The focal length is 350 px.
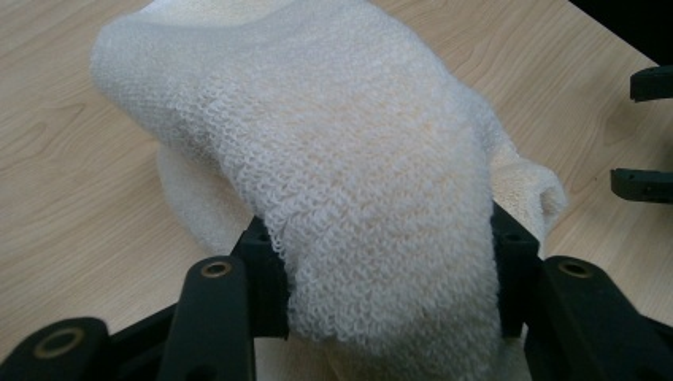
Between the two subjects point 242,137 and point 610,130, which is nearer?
point 242,137

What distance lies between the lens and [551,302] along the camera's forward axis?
6.2 cm

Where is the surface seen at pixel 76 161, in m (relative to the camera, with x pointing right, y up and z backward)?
(-0.159, 0.018, -0.210)

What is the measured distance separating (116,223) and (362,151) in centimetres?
18.5

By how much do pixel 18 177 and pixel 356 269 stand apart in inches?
9.21

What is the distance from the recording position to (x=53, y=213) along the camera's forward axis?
197 mm

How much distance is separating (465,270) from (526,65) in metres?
0.28

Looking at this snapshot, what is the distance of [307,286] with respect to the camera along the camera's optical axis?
7.3cm

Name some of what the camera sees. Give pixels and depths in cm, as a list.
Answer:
- towel [357,183]: 7.4 cm

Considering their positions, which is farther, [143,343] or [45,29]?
[45,29]

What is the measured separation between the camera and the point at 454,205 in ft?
0.24

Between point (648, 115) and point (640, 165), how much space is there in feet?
0.18

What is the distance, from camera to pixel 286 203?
0.07 m

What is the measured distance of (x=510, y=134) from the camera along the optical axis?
0.26 meters

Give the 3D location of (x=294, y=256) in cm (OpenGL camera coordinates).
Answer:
(-0.9, -1.4, -7.5)

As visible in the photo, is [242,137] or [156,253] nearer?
[242,137]

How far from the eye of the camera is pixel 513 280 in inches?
2.90

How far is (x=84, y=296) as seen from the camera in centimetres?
18.5
